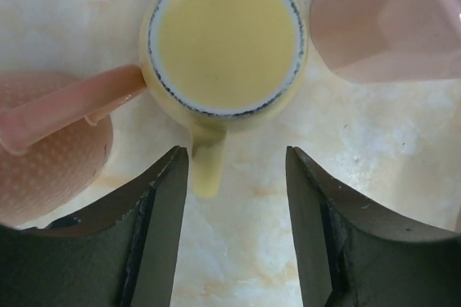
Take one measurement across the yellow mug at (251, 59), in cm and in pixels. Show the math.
True span ≈ 5.9 cm
Edges: (157, 101), (306, 36)
Apparent span = √((306 - 157)² + (101 - 36)²) = 163 px
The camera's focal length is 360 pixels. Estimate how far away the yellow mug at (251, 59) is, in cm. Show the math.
Depth = focal length × true span / apparent span = 360 × 5.9 / 163 = 13.0 cm
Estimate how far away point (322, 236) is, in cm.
8.6
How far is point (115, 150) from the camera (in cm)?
22.5
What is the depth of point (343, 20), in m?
0.18
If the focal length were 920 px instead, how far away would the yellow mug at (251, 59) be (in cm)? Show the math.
Depth = focal length × true span / apparent span = 920 × 5.9 / 163 = 33.3 cm
